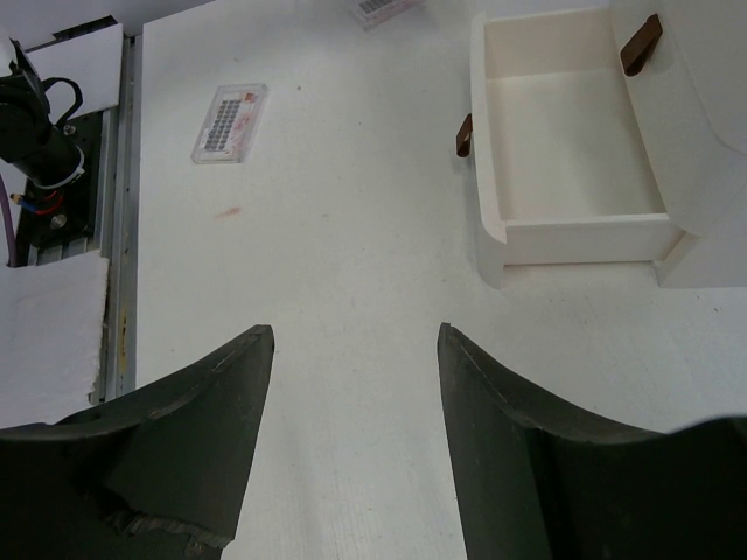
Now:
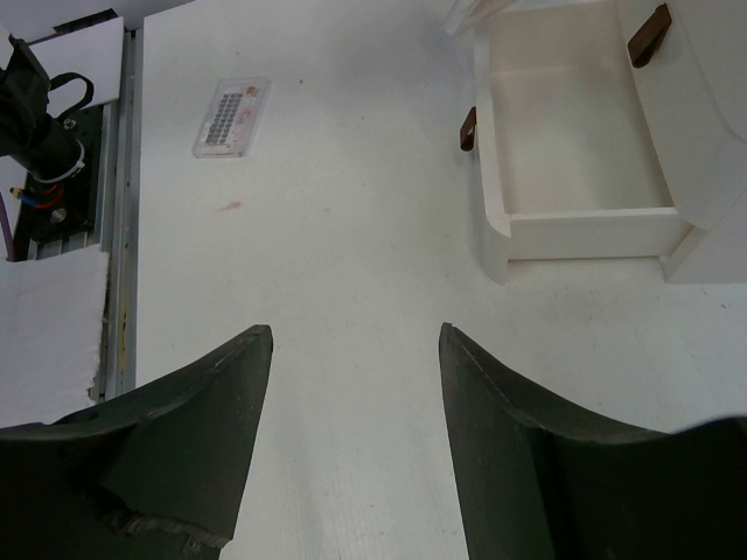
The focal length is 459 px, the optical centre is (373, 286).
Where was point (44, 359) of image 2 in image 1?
[44, 364]
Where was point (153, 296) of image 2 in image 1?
[153, 301]
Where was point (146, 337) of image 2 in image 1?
[146, 342]
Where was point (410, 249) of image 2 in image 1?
[407, 254]
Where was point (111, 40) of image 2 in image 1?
[110, 46]
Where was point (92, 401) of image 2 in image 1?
[93, 405]
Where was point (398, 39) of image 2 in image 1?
[395, 46]
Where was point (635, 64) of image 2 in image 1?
[627, 73]
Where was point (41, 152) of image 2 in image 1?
[41, 158]
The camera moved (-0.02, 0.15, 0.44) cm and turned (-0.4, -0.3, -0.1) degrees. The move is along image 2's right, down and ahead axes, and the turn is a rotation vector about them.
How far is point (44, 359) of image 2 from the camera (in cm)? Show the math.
Same point in image 1: (44, 364)
Lens distortion: small
Without the rotation = (44, 364) rotated by (0.4, 0.3, 0.1) degrees = (48, 360)
Disparity in x = 48 - 44 = 4 px, too small to triangulate
Depth by eye ≈ 43.0 cm
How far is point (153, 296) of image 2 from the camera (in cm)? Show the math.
Same point in image 1: (153, 301)
Lens distortion: small
Without the rotation = (153, 301) rotated by (0.4, 0.3, 0.1) degrees = (156, 297)
Disparity in x = 156 - 153 = 3 px, too small to triangulate
Depth by eye ≈ 44.4 cm
